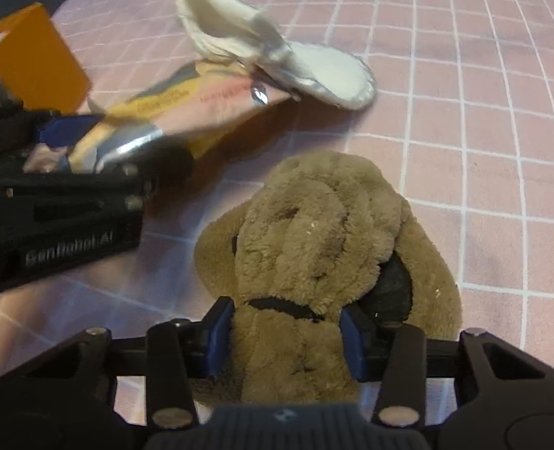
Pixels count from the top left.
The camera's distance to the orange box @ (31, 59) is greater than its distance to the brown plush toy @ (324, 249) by 15.1 cm.
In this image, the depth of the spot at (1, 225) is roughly 9.8 cm.
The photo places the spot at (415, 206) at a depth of 21.0 cm.
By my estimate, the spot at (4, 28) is 27.7 cm from the camera.
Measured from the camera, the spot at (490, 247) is 18.8 cm away.
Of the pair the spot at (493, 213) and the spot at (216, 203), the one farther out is the spot at (216, 203).
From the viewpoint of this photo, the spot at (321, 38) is 30.6 cm away.
